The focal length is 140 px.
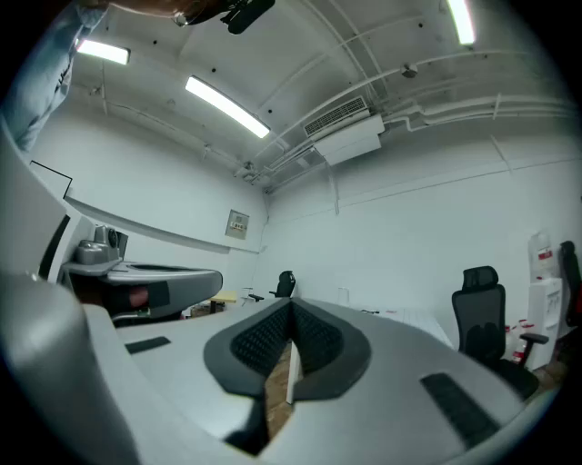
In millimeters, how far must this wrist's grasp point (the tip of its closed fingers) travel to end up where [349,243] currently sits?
1768

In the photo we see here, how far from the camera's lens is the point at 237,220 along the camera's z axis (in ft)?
8.42

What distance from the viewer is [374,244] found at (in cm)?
148.7

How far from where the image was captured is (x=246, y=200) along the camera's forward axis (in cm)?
276.1

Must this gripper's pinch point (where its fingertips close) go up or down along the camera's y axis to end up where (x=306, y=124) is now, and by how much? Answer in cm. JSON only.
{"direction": "up", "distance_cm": 142.1}

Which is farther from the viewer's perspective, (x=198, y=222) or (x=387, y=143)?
(x=198, y=222)

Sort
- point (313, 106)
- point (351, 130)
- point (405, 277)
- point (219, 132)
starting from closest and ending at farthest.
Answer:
point (405, 277) → point (351, 130) → point (313, 106) → point (219, 132)

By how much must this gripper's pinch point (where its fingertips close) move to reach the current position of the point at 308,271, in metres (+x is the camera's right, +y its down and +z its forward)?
(0.253, 0.557, 1.905)

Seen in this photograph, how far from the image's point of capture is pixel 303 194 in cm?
250.7

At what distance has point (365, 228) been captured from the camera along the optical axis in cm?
161.1

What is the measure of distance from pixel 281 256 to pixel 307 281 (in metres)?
0.73

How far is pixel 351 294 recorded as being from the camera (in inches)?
59.28

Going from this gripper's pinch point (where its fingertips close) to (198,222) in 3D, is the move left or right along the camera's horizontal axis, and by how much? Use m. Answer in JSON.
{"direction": "left", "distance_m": 1.556}

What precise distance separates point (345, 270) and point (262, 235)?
1.88 m

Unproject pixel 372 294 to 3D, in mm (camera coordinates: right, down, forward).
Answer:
(908, 729, 1347)

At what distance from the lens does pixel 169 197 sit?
1.70 meters

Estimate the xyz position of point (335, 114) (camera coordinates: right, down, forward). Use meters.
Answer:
(0.497, -1.354, 1.277)

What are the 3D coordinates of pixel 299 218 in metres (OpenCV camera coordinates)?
(0.128, -0.220, 2.410)

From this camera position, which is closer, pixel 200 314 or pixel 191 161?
pixel 200 314

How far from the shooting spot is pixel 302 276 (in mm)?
2060

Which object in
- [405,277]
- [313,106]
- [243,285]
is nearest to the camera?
[405,277]

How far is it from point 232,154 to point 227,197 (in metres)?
0.81

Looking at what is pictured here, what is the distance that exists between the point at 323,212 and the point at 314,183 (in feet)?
2.17

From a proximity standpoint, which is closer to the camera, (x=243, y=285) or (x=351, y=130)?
(x=351, y=130)

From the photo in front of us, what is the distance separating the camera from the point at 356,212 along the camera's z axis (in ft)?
5.71

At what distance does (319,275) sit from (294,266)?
500mm

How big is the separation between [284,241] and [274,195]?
121.9cm
